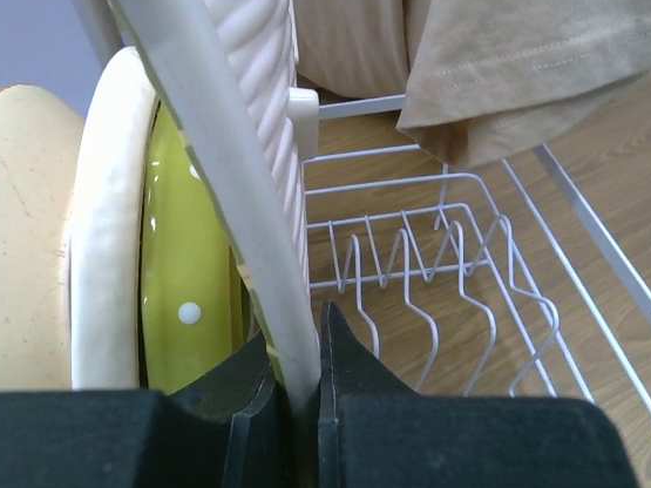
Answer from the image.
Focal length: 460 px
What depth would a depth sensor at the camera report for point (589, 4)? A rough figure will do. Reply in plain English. About 7 inches from the camera.
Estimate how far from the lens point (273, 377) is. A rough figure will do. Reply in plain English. 3 inches or so.
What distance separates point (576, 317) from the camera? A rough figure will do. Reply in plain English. Somewhere near 12 inches.
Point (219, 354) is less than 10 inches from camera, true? yes
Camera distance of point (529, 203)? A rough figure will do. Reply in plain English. Maybe 11 inches.
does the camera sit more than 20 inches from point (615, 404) no
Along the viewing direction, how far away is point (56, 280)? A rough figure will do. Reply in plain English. I'd estimate 6 inches.
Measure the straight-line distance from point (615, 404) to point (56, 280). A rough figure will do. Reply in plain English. I get 12 inches.
